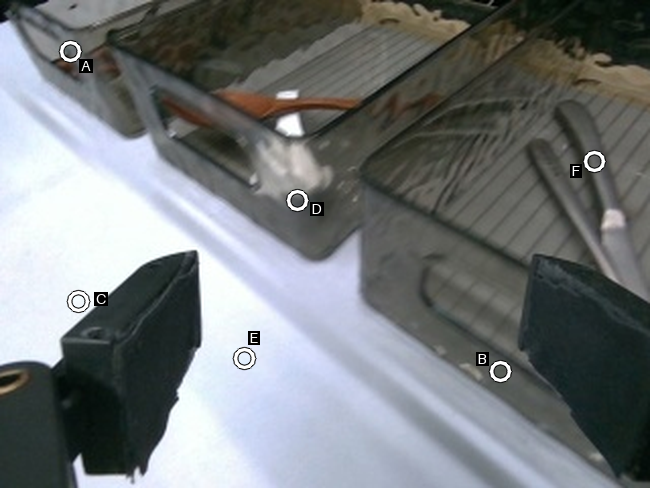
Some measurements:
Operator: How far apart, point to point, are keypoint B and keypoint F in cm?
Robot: 15.9
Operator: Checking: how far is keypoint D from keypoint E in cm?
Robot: 7.4
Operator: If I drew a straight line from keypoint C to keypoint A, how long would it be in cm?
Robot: 16.3
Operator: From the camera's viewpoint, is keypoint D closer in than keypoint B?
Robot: No.
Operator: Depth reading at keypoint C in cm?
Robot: 22.0
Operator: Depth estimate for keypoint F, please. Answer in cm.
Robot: 25.4
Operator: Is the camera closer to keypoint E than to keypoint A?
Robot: Yes.
